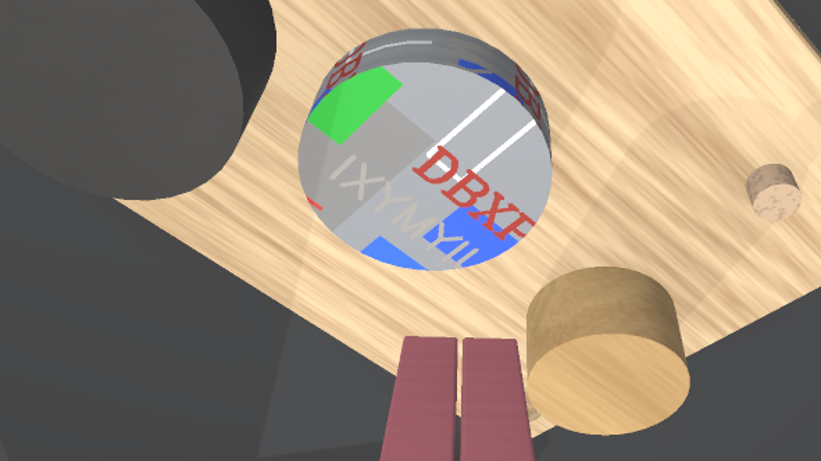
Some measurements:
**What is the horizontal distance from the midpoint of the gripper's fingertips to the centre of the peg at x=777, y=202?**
0.056 m

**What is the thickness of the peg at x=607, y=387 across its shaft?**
0.034 m

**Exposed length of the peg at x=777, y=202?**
0.006 m

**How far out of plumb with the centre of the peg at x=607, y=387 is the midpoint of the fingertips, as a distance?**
0.052 m

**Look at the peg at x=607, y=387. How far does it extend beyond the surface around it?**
0.019 m

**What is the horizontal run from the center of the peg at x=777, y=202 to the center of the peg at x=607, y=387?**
0.049 m

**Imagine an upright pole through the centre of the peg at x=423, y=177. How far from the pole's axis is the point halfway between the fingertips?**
0.010 m

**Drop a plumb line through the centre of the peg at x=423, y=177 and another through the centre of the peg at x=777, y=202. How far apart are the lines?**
0.066 m

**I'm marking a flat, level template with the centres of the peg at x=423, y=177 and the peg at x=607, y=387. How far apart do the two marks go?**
0.061 m

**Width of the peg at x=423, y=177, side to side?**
0.045 m

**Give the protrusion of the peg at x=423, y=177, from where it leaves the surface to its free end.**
0.012 m

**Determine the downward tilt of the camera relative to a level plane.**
49°

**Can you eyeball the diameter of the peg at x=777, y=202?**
0.009 m

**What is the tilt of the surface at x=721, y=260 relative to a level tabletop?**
0°

